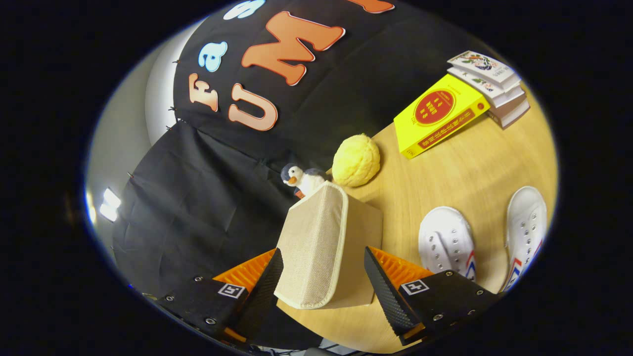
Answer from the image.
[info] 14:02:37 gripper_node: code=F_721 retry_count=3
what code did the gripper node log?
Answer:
the gripper node logged the code F_721.
Check: the storage box at (x=329, y=247) nearer than 20 inches to camera? Reply YES or NO.
Answer:
YES
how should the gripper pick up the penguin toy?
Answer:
gently, around its body
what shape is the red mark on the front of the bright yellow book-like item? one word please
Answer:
oval
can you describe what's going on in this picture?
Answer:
a two-fingered gripper is reaching toward a beige box on a light wooden surface, seen through a fisheye lens. around it are a small penguin toy, a round yellow object, a yellow book-like item and a pair of white shoes. a black cloth with big colorful letters hangs behind everything.
Say the depth of the surface at (x=327, y=96). A rough figure will do.
Answer:
22 inches
Distance from the surface at (x=392, y=76) to the yellow ball at (x=356, y=160)? A rough figure will do.
Answer:
15 inches
How far is the surface at (x=343, y=213) from me, looking through this camera? A rough figure will do.
Answer:
11 inches
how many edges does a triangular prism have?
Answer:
nine edges
